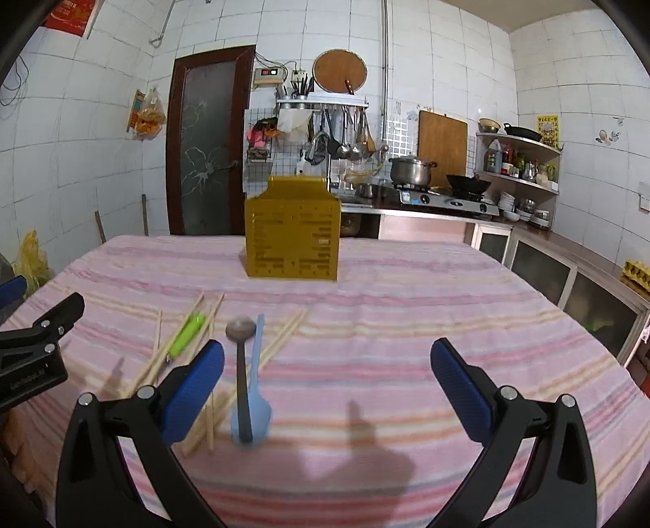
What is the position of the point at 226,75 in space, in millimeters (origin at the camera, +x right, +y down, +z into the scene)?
(-707, -1364, 1284)

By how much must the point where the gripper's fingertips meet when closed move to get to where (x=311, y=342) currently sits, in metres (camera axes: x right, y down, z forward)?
(-0.017, 0.045, 0.135)

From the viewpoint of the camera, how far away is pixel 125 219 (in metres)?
1.348

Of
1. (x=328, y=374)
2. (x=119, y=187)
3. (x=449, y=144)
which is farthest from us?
(x=449, y=144)

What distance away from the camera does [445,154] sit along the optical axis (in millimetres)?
1570

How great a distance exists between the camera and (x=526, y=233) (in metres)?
1.118

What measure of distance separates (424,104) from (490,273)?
1609 millimetres

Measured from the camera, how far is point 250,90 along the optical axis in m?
1.344

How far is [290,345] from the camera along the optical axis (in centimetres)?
25.7

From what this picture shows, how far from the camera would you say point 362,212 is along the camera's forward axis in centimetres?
115.4

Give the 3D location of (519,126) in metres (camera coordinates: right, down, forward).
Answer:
(1.775, -1.288, 1.490)

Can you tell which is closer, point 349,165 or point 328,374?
point 328,374

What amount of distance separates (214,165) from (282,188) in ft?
4.745

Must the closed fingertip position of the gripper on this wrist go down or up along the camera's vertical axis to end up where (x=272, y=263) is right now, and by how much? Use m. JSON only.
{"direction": "up", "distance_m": 0.043}

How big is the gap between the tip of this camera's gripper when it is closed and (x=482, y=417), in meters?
0.088

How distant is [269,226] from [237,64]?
5.586ft

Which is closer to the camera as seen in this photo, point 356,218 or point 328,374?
point 328,374

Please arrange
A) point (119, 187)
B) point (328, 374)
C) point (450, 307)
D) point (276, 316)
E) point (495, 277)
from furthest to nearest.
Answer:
point (119, 187) → point (495, 277) → point (450, 307) → point (276, 316) → point (328, 374)

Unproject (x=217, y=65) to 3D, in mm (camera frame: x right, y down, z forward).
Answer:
(-786, -1462, 1241)

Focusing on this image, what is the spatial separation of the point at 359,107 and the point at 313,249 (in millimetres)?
1466

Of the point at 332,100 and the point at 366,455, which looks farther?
the point at 332,100

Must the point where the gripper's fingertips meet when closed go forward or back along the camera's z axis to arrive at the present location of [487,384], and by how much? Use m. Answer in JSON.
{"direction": "back", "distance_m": 0.064}

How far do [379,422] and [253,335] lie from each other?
0.535ft

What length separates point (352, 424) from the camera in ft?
0.552

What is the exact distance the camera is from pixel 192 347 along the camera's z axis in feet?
0.768

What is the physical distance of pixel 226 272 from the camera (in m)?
0.416

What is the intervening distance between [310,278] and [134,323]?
28.4 centimetres
